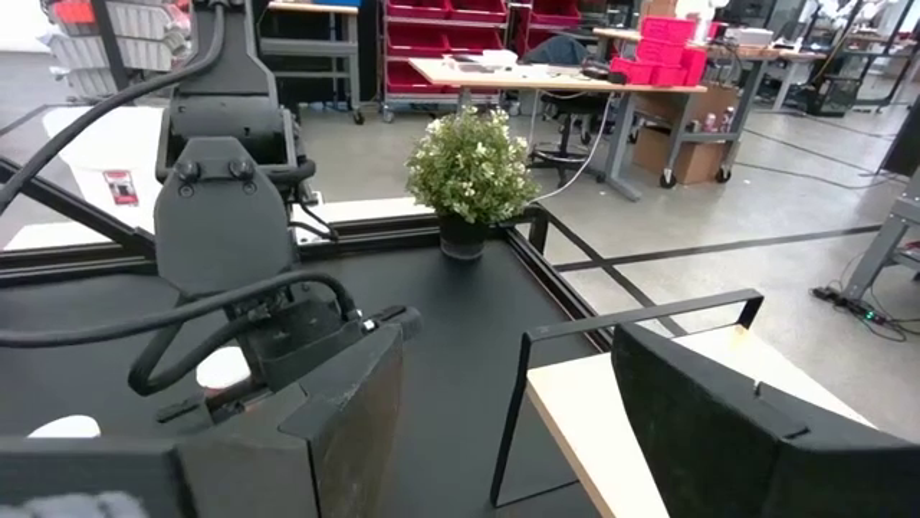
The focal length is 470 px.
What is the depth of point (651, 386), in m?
0.086
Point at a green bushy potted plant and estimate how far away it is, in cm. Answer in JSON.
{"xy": [470, 182], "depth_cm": 58.9}
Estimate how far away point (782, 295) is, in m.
2.303
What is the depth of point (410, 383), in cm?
48.8
